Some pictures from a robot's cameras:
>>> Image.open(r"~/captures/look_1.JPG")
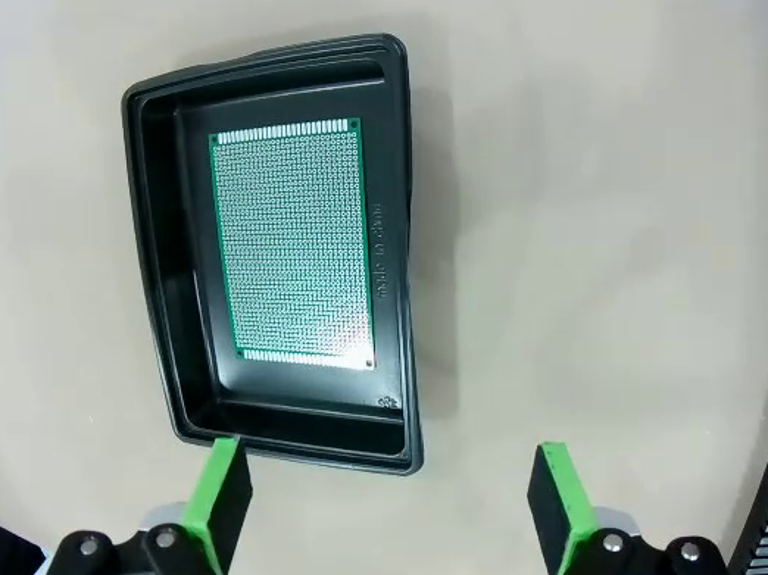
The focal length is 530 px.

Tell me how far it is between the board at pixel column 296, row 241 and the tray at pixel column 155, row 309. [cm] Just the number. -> 8.0
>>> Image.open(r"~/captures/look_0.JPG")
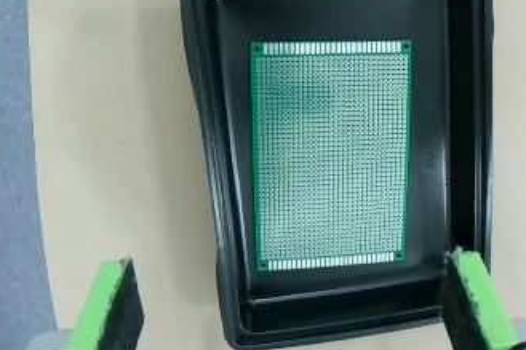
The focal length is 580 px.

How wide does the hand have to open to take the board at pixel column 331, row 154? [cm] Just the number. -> 7.9
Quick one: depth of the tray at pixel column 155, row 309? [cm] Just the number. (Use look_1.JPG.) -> 24.9
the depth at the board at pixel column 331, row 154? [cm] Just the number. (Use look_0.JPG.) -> 28.4
